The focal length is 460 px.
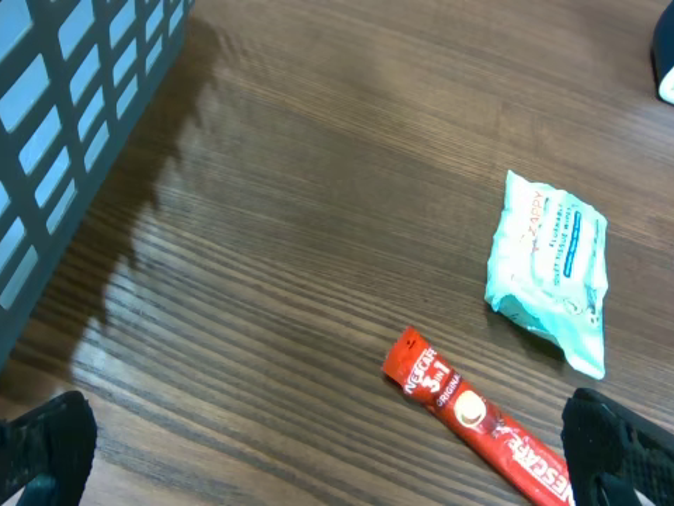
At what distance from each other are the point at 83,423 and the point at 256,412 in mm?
145

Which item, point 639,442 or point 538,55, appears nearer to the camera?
point 639,442

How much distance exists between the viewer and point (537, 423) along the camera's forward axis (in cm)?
25.5

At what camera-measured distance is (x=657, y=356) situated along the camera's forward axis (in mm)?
295

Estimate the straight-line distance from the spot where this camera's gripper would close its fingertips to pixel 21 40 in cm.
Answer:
13.9

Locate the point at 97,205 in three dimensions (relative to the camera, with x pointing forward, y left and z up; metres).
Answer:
(0.259, 0.138, 0.027)

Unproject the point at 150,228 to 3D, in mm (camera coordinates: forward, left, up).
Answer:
(260, 107, 14)

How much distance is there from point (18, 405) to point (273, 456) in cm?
11.9

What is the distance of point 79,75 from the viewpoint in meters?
0.174

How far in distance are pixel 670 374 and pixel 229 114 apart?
336 millimetres

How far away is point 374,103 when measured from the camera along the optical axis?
0.349 metres

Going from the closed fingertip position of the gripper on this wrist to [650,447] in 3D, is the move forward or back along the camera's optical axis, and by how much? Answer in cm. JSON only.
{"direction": "back", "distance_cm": 2.4}

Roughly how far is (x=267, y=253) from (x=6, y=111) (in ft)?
0.495

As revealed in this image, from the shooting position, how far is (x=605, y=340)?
29.2 centimetres

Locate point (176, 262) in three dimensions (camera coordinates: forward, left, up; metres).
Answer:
(0.254, 0.090, -0.005)

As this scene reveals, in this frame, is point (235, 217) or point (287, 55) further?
point (287, 55)

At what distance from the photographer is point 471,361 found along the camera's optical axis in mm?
264

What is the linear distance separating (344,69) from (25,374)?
295mm

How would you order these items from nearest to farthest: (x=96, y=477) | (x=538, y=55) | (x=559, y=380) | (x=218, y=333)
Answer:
(x=96, y=477), (x=218, y=333), (x=559, y=380), (x=538, y=55)

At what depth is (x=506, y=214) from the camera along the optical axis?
29.8cm

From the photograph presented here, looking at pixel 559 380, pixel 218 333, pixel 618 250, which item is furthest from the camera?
pixel 618 250

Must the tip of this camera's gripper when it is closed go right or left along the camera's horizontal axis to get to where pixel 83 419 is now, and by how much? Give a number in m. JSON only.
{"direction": "left", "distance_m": 0.048}

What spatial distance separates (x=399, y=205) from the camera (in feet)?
1.007

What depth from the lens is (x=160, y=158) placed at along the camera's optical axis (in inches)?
11.18

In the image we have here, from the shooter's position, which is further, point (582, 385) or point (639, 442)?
point (582, 385)

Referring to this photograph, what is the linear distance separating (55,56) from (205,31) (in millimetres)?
219

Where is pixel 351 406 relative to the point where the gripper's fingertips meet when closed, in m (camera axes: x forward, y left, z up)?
(0.143, -0.010, -0.046)
